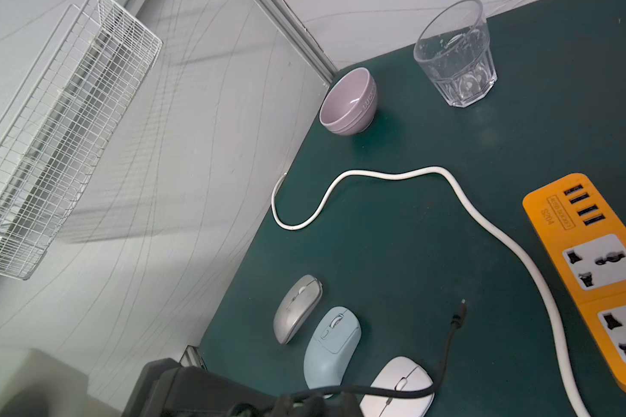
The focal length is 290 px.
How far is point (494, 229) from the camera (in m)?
0.308
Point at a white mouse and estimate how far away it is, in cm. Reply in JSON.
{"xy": [393, 416], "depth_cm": 28.7}
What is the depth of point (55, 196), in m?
0.492
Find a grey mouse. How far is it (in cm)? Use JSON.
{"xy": [302, 298], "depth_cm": 44.7}
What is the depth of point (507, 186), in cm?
32.3
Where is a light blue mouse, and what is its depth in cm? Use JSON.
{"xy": [336, 336], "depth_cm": 36.4}
